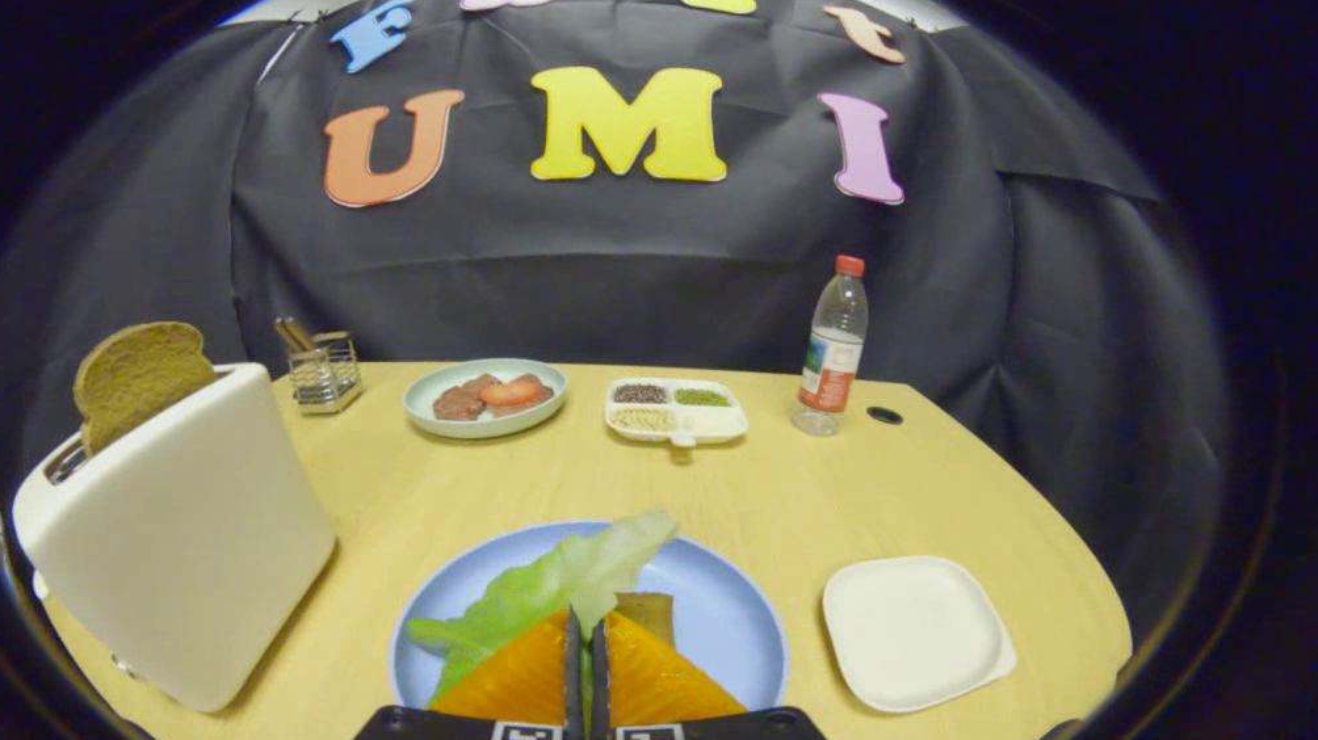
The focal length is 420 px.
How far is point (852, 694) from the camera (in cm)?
15.9
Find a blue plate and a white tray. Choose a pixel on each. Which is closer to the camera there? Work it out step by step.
Blue plate: pixel (729, 637), depth ≈ 20.3 cm
White tray: pixel (705, 423), depth ≈ 47.4 cm
Comparison: 20.3 < 47.4
Closer: blue plate
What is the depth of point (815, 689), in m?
0.169
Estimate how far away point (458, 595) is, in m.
0.231
